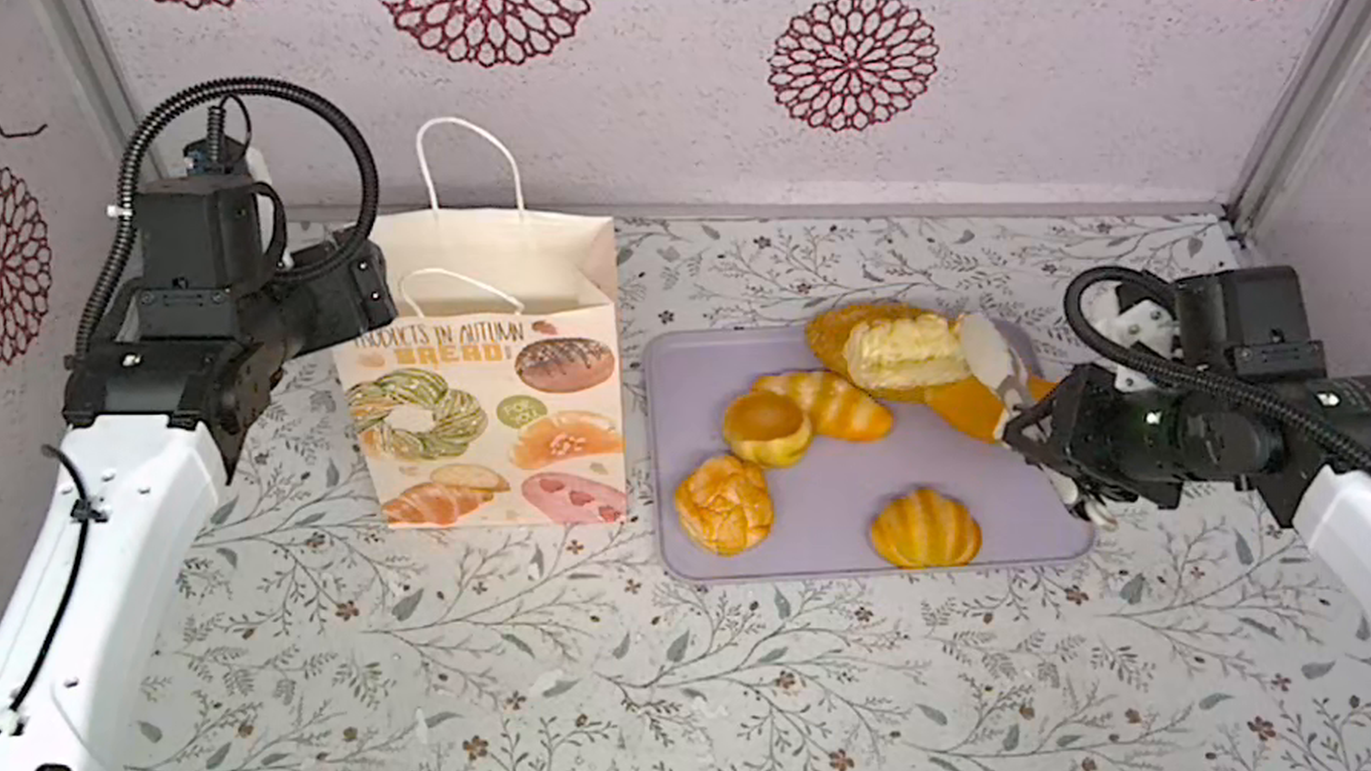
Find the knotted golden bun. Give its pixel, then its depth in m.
(725, 504), 0.966 m
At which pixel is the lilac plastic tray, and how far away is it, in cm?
(822, 521), 99.5 cm
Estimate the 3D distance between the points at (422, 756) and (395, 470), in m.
0.221
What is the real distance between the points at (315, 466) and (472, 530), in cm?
16.5
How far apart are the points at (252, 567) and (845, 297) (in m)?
0.619
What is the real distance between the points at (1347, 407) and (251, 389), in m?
0.551
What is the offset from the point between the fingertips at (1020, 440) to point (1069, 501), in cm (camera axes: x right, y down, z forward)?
0.7, 3.2, -8.0
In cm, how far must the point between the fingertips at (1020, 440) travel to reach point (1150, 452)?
13.9
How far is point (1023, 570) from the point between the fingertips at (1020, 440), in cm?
20.1
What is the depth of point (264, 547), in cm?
98.5
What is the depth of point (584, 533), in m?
0.996
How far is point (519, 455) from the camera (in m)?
0.917
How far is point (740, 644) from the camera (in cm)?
93.4
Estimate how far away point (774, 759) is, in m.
0.873
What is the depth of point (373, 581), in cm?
96.7
